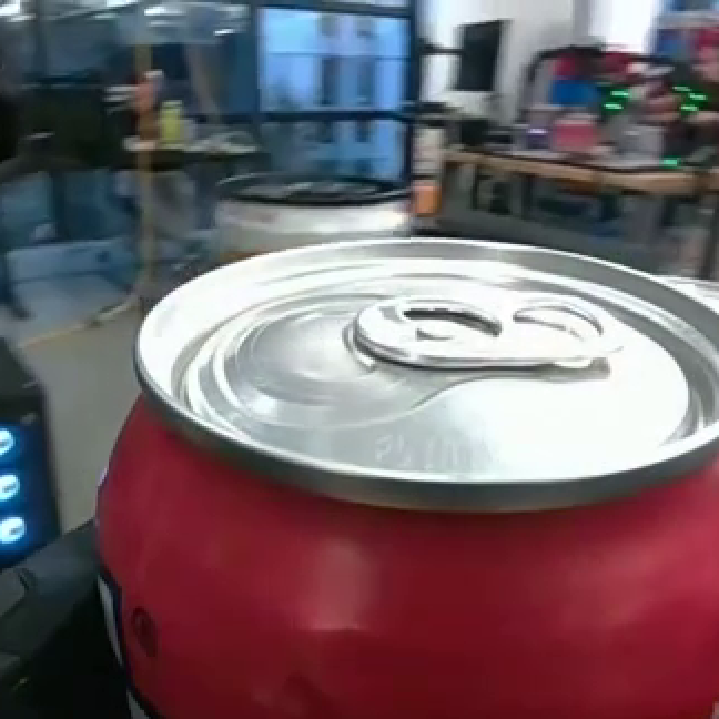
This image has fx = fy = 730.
The straight-line distance between the gripper tips and the red can is 5.3 centimeters.
